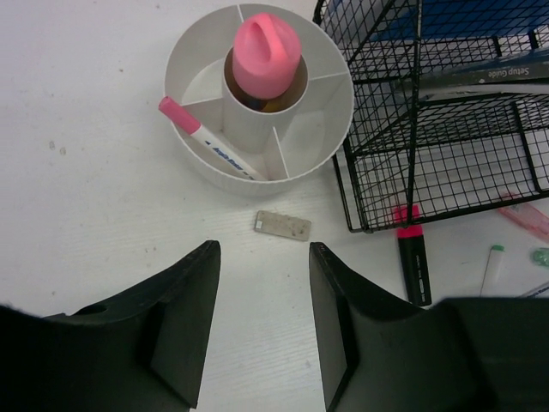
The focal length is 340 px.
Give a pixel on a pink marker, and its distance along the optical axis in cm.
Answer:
[202,132], 24.9 cm

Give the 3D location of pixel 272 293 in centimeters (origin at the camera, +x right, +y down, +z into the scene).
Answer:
(-0.5, 8.2, 33.0)

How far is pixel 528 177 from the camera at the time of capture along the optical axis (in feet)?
1.29

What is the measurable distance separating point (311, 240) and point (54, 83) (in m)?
0.30

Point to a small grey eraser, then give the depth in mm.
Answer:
(283,225), 330 mm

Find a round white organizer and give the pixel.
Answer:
(215, 167)

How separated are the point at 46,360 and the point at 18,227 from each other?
0.33 metres

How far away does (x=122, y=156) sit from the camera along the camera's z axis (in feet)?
1.06

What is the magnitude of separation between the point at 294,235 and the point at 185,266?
0.23 meters

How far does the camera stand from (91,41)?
1.092ft

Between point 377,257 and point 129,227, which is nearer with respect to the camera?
point 129,227

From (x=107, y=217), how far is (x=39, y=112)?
121 mm

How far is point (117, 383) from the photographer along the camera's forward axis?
0.198 feet

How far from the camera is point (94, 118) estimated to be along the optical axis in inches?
12.76

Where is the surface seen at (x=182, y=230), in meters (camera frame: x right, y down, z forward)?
(-0.091, 0.019, 0.324)

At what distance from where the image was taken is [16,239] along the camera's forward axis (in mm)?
300

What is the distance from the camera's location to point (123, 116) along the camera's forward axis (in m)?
0.33

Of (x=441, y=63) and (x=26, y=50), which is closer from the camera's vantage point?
(x=26, y=50)

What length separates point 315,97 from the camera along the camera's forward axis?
285mm

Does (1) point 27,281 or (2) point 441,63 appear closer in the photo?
(1) point 27,281

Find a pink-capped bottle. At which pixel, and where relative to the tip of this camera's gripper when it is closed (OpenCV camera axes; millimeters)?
(267, 56), offset (0, -106, 45)
